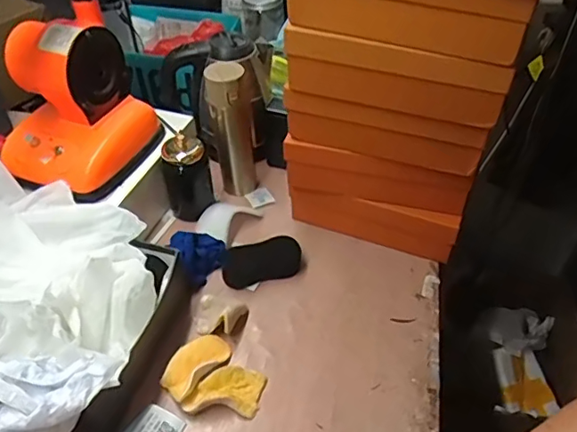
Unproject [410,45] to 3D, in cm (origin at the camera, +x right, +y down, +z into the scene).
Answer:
(14.7, -20.5, 64.2)

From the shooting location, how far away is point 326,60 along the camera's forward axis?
0.690 metres

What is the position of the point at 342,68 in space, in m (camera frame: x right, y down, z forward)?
(0.070, -0.190, 0.689)

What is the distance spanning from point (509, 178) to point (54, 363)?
867 mm

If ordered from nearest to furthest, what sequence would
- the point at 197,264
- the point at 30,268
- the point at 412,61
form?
the point at 412,61
the point at 30,268
the point at 197,264

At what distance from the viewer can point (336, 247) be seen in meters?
0.886

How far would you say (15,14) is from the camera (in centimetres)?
160.2

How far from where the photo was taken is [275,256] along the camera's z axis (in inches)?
33.80

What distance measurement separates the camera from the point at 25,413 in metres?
0.524

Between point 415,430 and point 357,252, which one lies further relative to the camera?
point 357,252

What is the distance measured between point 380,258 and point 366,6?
0.405 m

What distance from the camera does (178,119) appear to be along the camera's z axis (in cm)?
96.1

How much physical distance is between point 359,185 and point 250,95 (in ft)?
0.952

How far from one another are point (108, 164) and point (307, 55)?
360 millimetres

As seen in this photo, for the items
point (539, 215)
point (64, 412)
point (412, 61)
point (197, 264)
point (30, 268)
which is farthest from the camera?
point (539, 215)

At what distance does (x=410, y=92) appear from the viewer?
68.2 cm

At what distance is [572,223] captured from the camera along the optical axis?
40.74 inches

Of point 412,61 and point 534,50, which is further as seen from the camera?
point 534,50

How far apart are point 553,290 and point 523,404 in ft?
0.815

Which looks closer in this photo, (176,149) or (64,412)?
(64,412)

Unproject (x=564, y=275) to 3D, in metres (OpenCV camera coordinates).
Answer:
(0.568, 0.122, 1.053)

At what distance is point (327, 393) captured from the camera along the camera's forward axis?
2.339 feet

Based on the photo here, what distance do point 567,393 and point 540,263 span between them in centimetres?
33.6
